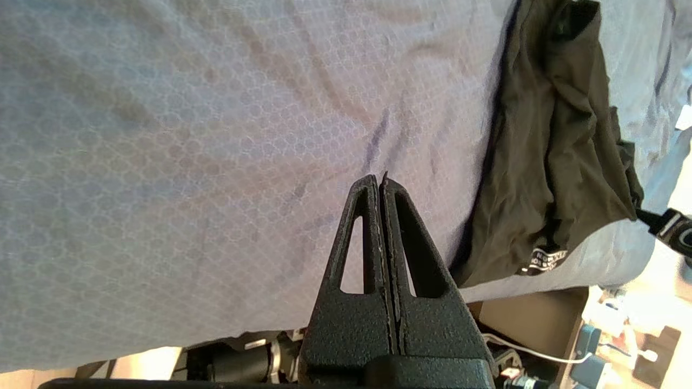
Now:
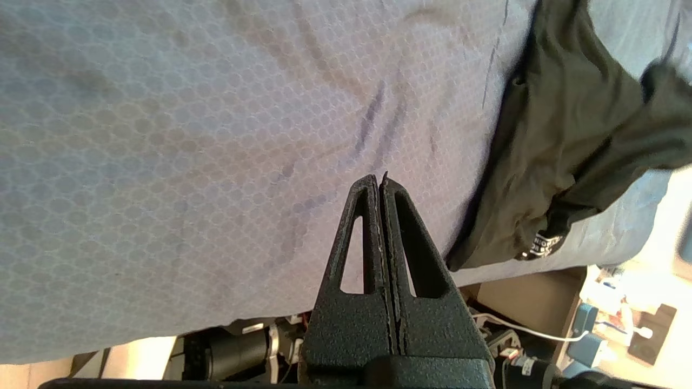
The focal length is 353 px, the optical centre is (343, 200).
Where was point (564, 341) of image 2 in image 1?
[567, 363]
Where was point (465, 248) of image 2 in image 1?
[465, 266]
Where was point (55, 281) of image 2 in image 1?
[90, 290]
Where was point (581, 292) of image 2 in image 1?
[583, 313]
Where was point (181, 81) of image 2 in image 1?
[209, 112]
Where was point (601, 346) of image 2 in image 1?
[605, 369]
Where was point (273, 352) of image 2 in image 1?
[275, 369]
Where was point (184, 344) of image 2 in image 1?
[187, 360]
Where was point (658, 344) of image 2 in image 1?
[664, 368]
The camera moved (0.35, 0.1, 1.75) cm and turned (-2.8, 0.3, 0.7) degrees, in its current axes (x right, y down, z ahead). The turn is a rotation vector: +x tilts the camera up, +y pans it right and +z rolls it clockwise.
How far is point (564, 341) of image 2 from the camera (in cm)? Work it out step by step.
Same point in image 1: (567, 363)
Lens distortion: small
With the camera's turn undone = (567, 363) rotated by (2.8, -0.3, -0.7) degrees = (562, 339)
Parallax in x = 562 - 564 = -2 px, too small to triangulate
Depth ≈ 116.1 cm
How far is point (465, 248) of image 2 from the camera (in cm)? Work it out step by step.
Same point in image 1: (465, 266)
Lens distortion: small
With the camera's turn undone = (465, 266) rotated by (2.8, -0.3, -0.7) degrees = (463, 247)
Parallax in x = 463 - 465 = -2 px, too small to triangulate
Depth ≈ 35.9 cm
